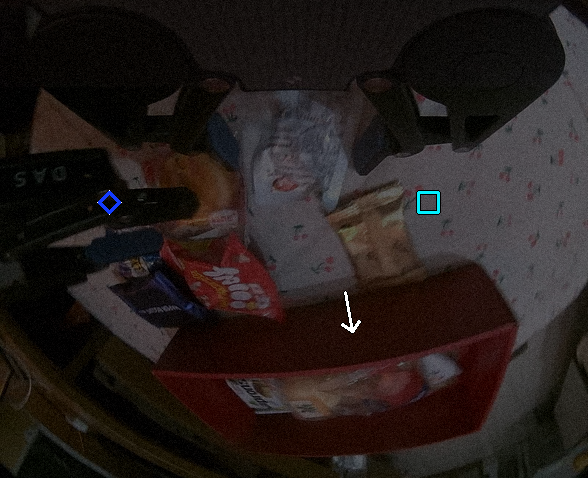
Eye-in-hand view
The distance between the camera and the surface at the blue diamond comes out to 0.094 meters.
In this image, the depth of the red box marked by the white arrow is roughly 0.173 meters.
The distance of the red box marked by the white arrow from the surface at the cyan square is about 0.100 meters.
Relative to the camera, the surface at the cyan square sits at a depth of 0.164 meters.
